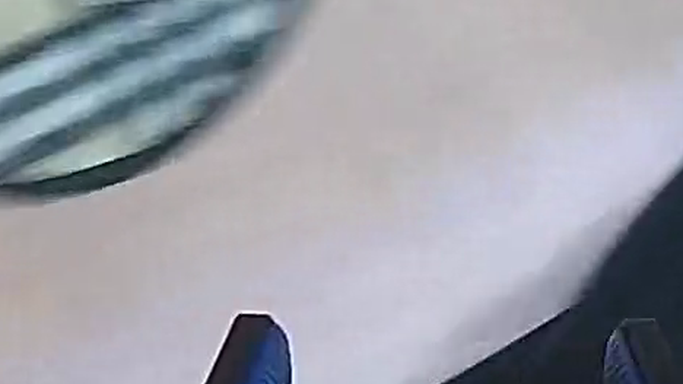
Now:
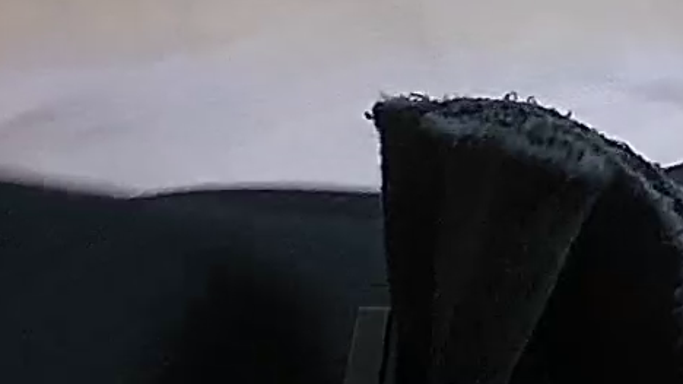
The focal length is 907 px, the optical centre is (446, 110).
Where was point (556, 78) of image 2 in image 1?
[331, 263]
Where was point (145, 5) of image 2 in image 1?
out of view
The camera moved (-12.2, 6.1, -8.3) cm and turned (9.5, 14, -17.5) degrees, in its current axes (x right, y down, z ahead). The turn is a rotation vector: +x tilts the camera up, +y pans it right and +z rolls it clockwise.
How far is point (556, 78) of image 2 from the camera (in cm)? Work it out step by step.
Match in image 1: (331, 263)
Lens distortion: small
Without the rotation = (331, 263) rotated by (-9.5, -14, 17.5) degrees = (15, 355)
Parallax in x = 15 - 556 = -541 px
Pixels from centre = 15 - 446 = -431 px
Depth = (focal length * move right - pixels from centre * move ahead) / parallax = (907 * (-12.2) - (-431) * (-8.3)) / (-541) = (-11065.4 - 3577.3) / (-541) = -14642.7 / (-541) = 27.1 cm
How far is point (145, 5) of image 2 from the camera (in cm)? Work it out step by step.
Match in image 1: out of view, so can't triangulate
Depth by eye ~ 18.5 cm
